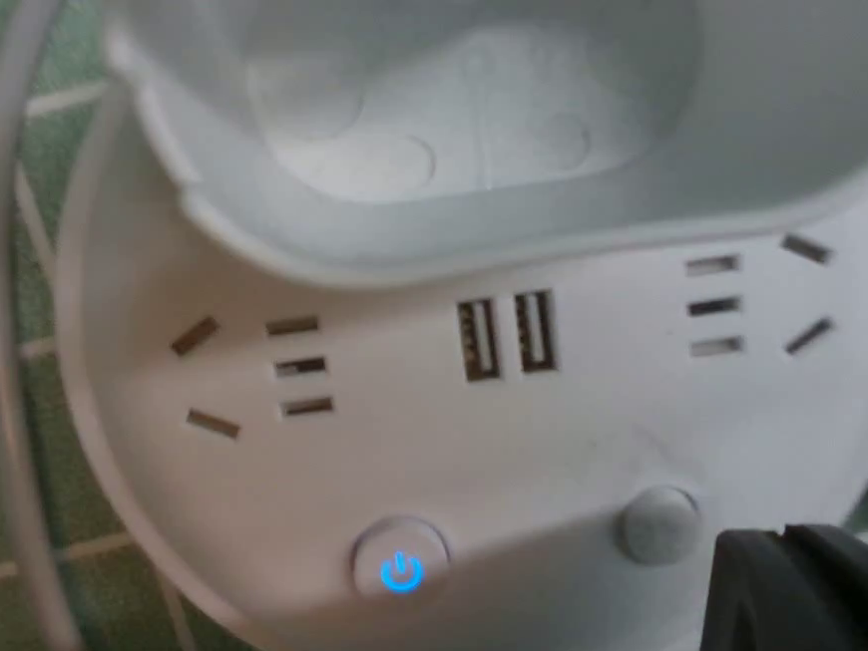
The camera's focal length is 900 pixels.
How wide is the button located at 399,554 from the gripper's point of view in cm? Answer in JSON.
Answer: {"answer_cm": 1.5}
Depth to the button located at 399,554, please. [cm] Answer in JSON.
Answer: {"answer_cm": 14.1}
